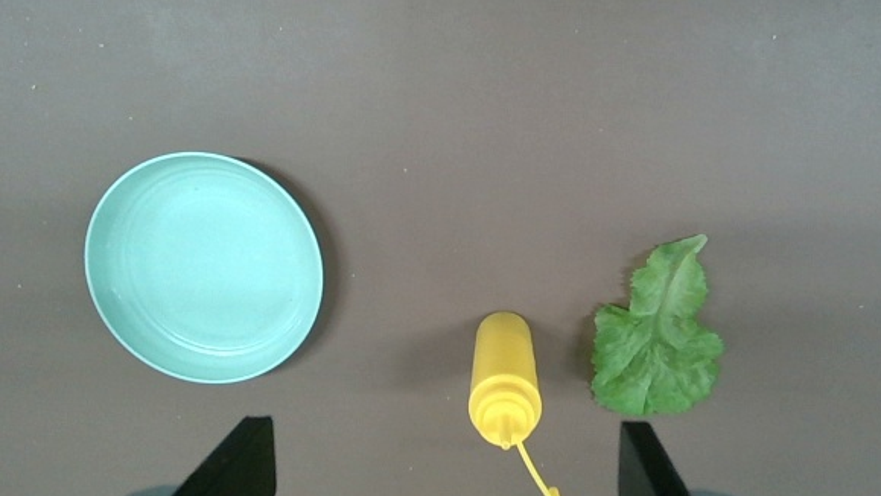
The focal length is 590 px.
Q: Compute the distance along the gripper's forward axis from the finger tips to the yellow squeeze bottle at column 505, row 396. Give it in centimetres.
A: Approximately 20.0cm.
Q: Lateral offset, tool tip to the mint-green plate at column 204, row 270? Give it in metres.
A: Left: 0.233m.
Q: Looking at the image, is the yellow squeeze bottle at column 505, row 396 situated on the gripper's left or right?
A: Right.
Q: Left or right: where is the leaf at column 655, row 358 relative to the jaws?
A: Right.
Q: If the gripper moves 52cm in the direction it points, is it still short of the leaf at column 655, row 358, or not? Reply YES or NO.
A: NO.
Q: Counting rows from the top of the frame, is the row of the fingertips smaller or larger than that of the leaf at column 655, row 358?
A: Larger.
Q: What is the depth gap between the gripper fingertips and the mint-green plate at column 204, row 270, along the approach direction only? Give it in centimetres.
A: Approximately 34.3cm.
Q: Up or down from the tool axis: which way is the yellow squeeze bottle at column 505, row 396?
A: Down.
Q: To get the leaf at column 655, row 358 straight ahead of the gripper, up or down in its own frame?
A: Down.
